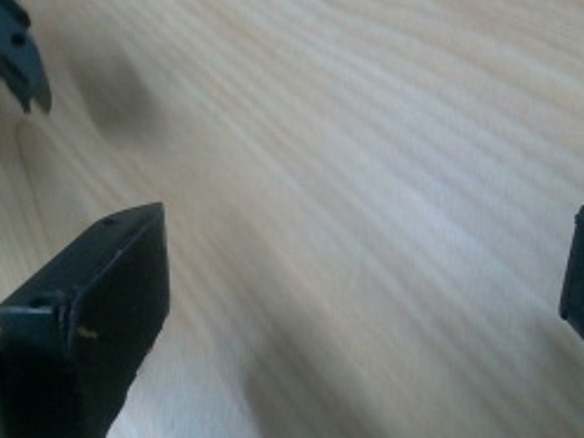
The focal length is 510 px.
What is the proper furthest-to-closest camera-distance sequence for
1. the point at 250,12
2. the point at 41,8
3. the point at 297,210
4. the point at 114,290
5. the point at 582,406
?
the point at 41,8 > the point at 250,12 > the point at 297,210 > the point at 582,406 > the point at 114,290

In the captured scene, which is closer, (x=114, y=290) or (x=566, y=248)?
(x=114, y=290)

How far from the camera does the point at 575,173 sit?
0.124 meters

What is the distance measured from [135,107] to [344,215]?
85 mm

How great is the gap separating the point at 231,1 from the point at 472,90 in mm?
98

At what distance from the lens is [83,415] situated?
0.214 feet

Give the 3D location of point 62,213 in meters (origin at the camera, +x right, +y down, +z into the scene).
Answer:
(-0.068, -0.002, 0.156)

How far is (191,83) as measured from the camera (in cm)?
17.2

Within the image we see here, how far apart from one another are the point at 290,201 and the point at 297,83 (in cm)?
4.4

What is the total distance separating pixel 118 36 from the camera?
7.66 inches

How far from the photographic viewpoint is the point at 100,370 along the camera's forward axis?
0.069 m

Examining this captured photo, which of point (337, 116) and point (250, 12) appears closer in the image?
point (337, 116)

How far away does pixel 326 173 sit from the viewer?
14.1cm

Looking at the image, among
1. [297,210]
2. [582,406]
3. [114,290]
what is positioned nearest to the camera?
[114,290]

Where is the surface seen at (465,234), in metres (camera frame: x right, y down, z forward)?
(0.042, 0.004, 0.122)

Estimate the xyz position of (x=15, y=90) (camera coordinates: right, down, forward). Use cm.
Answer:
(-7.3, -3.4, 13.7)

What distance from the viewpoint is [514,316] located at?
11.0 centimetres

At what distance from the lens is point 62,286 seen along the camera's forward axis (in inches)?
2.58

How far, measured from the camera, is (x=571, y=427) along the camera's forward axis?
0.319ft

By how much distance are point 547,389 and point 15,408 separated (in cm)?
9.4

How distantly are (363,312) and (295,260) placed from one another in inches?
0.87

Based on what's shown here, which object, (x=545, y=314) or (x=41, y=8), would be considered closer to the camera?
(x=545, y=314)

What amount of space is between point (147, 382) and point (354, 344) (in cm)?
5.0
